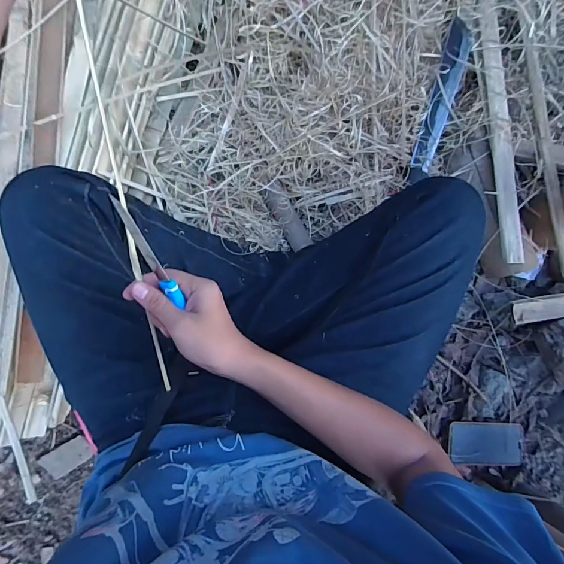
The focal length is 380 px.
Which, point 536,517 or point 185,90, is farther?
point 185,90

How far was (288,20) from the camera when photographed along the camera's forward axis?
0.633m

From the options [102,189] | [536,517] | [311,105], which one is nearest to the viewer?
[536,517]

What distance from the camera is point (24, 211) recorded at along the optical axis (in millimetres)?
466

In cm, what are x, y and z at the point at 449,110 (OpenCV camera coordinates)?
(29.0, -29.7, 65.4)

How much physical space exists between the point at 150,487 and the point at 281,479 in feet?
0.382

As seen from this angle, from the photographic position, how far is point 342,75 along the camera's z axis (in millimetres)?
627

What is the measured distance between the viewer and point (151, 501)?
29.8cm

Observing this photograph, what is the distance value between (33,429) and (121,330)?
12.15 inches

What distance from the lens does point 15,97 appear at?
0.554m

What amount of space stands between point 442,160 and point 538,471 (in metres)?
0.632

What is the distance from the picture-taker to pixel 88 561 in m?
0.232

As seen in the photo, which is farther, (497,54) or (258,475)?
(497,54)

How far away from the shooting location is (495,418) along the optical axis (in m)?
0.721

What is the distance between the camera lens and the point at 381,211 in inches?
20.28

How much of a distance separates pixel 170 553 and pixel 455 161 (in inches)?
26.35

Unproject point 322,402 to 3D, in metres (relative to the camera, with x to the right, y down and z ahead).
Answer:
(0.040, 0.119, 0.376)

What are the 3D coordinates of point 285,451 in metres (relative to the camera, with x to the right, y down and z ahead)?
(0.004, 0.166, 0.371)

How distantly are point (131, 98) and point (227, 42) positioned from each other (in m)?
0.189

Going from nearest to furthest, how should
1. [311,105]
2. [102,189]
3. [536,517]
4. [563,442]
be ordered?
[536,517] < [102,189] < [311,105] < [563,442]

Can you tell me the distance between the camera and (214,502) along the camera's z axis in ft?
1.078

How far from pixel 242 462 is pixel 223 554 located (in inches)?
4.38

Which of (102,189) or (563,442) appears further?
(563,442)
